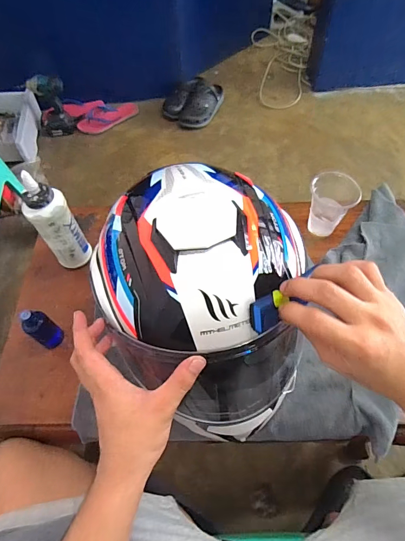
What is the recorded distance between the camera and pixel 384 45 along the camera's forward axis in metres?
1.46

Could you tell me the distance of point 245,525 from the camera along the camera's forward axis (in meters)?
0.84

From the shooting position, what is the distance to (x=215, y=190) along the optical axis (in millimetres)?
361

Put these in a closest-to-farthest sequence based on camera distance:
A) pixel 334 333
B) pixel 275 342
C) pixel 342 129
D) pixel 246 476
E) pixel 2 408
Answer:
pixel 334 333 < pixel 275 342 < pixel 2 408 < pixel 246 476 < pixel 342 129

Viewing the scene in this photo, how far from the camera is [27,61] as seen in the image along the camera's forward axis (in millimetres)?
1524

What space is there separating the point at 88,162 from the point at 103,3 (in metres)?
0.68

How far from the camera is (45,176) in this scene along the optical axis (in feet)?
4.55

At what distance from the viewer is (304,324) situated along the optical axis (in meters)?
0.29

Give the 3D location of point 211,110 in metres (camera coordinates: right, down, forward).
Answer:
(0.039, -0.698, 1.526)

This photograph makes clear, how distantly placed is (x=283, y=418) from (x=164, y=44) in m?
1.64

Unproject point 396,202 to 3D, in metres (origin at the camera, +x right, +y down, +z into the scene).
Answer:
(0.363, -0.127, 0.654)

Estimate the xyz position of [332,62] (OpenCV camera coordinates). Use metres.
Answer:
(0.560, -0.896, 1.501)

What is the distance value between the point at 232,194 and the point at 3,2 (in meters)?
1.63

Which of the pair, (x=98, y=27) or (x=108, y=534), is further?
(x=98, y=27)

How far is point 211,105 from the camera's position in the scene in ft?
5.02

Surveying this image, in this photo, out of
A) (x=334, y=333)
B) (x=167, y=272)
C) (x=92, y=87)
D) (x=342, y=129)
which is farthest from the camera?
(x=92, y=87)

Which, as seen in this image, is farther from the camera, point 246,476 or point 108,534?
point 246,476

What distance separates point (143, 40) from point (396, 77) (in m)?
1.15

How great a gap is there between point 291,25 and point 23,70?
1349 mm

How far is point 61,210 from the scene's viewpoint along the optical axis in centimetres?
52.6

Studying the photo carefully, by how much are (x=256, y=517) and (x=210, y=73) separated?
177.8 centimetres

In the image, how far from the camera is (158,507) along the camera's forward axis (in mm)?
503

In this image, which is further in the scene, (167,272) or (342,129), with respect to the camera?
(342,129)
